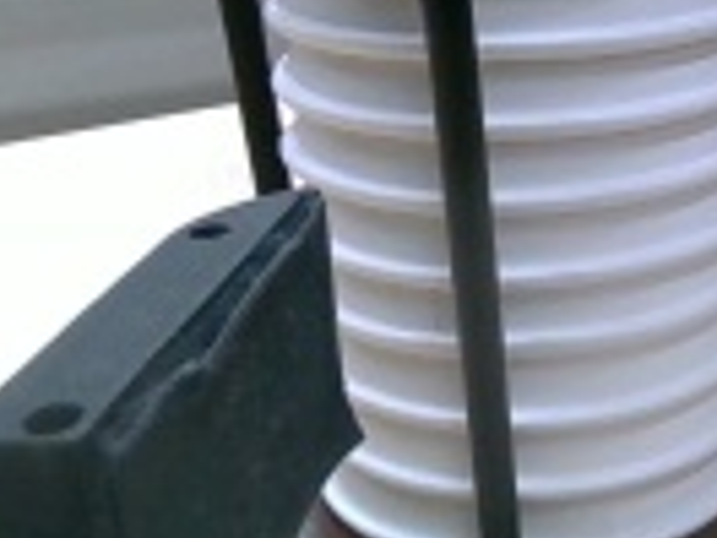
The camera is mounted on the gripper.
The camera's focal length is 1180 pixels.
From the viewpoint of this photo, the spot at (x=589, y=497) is 194 millimeters away.
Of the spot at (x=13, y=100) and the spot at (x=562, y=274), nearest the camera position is the spot at (x=562, y=274).
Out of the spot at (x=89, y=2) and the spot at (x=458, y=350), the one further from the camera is the spot at (x=89, y=2).
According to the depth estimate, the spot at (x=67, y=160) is 499 millimeters from the camera.
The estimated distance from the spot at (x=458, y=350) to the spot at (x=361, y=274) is 21 millimeters.
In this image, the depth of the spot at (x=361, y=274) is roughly 196 millimeters.
